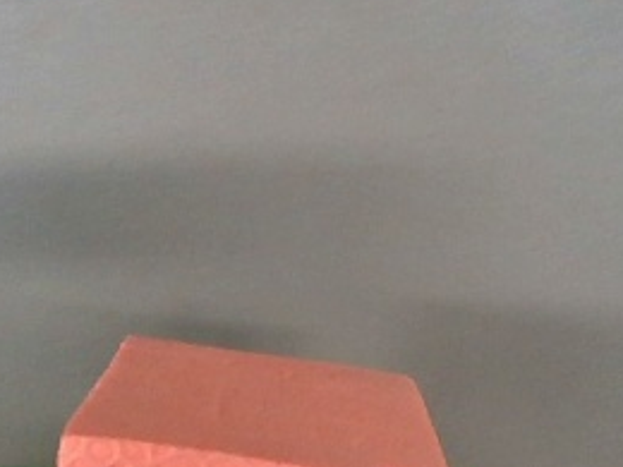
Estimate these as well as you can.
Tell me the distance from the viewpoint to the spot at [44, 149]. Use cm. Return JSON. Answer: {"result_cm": 28.1}
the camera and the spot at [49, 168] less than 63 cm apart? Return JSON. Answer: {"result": true}
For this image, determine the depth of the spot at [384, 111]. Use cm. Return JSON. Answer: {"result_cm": 26.4}
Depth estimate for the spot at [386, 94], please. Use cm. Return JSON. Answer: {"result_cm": 26.3}
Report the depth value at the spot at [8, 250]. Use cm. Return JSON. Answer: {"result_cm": 28.8}
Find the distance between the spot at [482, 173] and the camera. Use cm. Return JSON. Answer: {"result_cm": 26.3}
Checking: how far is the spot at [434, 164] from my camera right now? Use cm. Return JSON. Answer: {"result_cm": 26.4}
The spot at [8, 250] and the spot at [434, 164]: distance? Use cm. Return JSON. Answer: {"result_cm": 13.4}
